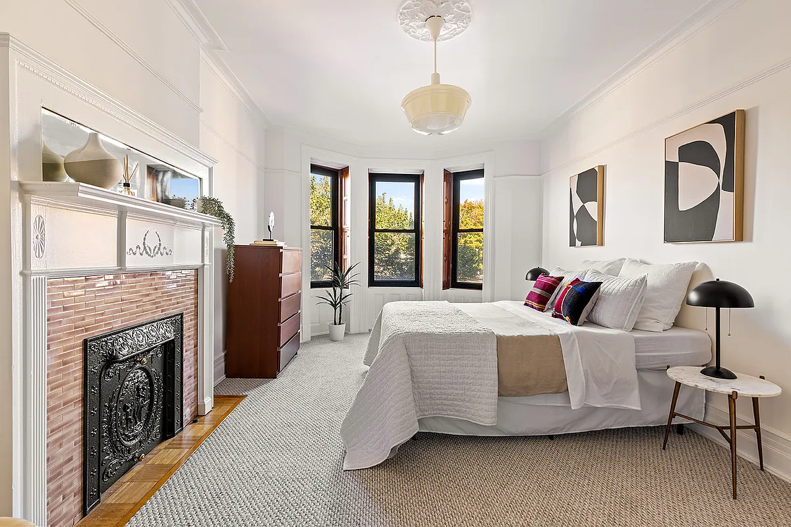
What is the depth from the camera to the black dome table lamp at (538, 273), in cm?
435.9
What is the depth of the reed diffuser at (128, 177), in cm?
201.4
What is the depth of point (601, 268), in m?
3.400
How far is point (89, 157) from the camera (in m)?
1.597
